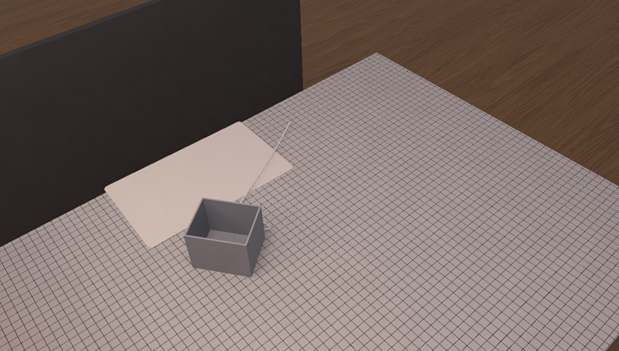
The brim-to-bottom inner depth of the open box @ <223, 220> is 8.9 cm.
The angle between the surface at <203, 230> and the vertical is 0 degrees.
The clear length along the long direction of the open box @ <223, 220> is 10.8 cm.
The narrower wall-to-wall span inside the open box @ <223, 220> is 8.8 cm.
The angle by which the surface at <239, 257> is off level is 90 degrees.
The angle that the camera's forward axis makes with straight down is 46 degrees.
